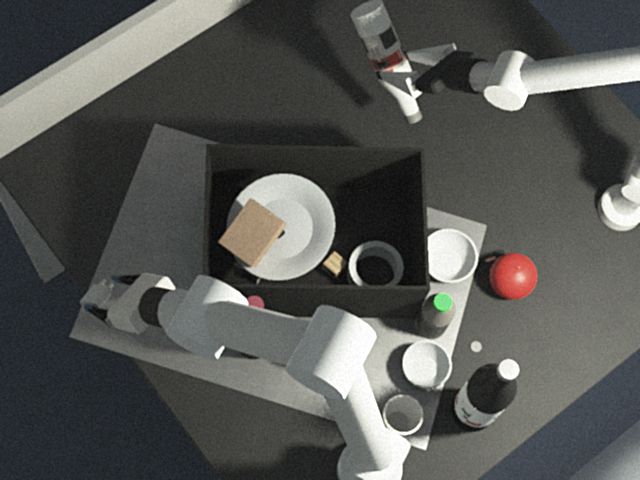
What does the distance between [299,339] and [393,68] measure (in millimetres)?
737

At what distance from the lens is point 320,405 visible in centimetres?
201.4

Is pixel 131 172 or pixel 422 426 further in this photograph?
pixel 131 172

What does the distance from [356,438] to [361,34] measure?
730 millimetres

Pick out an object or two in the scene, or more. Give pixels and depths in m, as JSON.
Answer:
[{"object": "plate", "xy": [299, 229], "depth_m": 2.001}, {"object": "cup", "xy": [402, 415], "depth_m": 2.013}]

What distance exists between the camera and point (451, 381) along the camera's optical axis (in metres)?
2.044

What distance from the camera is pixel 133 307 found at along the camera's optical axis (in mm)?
1672

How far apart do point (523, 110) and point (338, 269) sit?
50.6cm

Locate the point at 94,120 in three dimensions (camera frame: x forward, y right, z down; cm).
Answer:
(217.8, -42.7, -22.6)

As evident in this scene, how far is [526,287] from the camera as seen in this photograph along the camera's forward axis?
2047 mm

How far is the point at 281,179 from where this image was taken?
2.015m

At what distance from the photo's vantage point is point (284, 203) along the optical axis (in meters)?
2.017

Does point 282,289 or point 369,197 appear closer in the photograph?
point 282,289

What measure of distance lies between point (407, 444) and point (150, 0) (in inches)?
64.99

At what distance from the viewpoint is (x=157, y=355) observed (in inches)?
79.80

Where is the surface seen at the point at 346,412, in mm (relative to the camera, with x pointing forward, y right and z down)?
(1559, 36, 234)

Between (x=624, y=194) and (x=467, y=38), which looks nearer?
(x=624, y=194)

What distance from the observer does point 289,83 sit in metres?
2.231
